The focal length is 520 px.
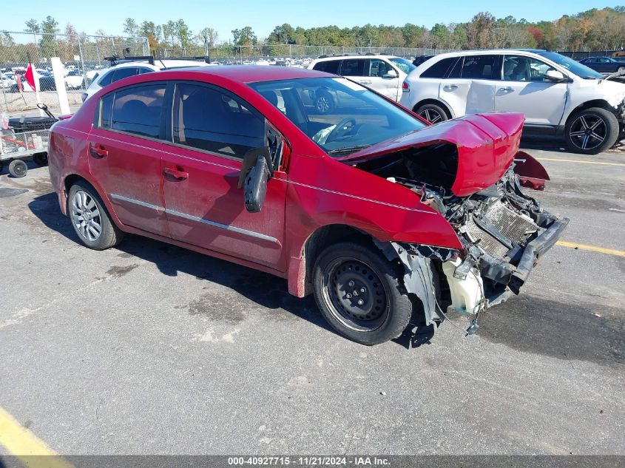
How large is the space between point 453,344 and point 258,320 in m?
1.46

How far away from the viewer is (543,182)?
15.1ft

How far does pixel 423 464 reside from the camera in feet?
8.64

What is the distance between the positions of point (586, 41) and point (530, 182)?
7592 cm

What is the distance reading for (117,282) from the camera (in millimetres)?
4758

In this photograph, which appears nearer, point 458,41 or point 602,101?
point 602,101

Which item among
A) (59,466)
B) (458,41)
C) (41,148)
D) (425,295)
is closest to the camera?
(59,466)

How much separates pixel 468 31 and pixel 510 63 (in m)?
54.7

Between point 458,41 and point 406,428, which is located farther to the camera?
point 458,41

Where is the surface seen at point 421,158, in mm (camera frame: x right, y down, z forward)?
(819, -568, 3914)

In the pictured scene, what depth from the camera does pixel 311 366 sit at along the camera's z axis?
3447mm

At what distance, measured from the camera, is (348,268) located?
361 centimetres

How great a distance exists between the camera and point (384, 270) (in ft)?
11.1

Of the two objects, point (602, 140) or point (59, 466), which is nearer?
point (59, 466)

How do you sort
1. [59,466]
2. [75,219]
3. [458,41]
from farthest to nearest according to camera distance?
1. [458,41]
2. [75,219]
3. [59,466]

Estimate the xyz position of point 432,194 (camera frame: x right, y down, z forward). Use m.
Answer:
(0.77, -0.25, 3.36)

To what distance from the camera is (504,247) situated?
3.68m

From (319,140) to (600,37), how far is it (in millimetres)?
76580

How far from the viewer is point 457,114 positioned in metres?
10.9

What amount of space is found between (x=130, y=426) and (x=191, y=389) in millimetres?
433

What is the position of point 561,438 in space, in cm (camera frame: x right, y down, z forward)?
(132, 109, 277)

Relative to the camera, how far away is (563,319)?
12.8 feet

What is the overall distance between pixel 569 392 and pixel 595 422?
0.26 m
